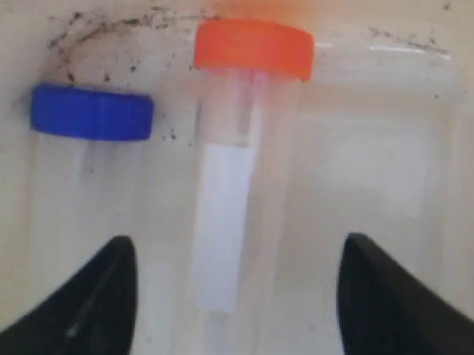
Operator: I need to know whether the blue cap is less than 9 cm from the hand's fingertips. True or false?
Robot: True
